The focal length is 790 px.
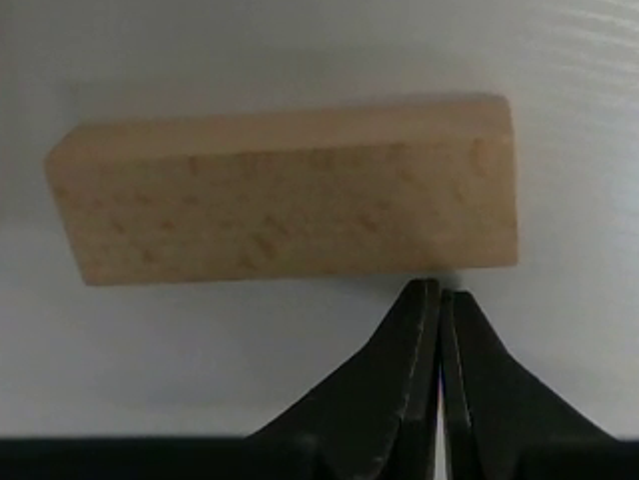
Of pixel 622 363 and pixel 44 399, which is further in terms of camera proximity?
pixel 44 399

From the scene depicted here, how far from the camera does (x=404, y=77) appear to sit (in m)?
0.128

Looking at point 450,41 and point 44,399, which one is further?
point 44,399

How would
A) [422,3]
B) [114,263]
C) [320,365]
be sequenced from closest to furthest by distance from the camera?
[422,3] → [114,263] → [320,365]

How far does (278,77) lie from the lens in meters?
0.131

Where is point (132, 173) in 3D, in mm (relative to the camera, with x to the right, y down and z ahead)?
(-29, -11, 131)

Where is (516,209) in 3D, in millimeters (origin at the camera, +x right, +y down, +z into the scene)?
(32, -5, 125)

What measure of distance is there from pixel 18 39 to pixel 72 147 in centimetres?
2.0

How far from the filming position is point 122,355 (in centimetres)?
17.0

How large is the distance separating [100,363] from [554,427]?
0.379 feet

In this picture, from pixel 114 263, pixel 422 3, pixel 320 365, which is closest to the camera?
pixel 422 3

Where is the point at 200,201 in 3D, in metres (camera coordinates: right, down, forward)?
(-0.019, -0.007, 0.132)

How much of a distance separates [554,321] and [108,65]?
0.305 feet

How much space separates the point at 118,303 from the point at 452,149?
77 millimetres

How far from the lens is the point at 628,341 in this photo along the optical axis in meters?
0.150

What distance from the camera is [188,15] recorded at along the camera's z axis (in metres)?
0.128

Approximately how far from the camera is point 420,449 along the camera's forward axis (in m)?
0.082

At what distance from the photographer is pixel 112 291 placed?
16.1cm

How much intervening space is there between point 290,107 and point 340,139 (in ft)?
0.046

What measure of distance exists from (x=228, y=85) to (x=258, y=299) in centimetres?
4.4

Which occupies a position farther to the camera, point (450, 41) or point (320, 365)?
point (320, 365)

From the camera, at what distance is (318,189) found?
128 mm

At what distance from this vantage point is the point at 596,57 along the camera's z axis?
4.74 inches
